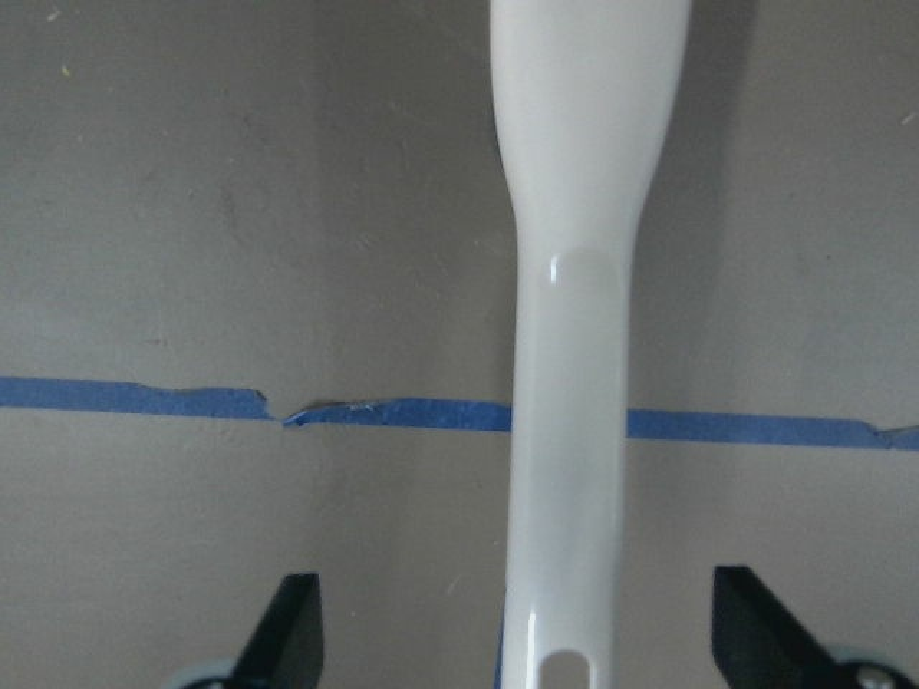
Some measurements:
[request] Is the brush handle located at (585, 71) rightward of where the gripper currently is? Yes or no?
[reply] yes
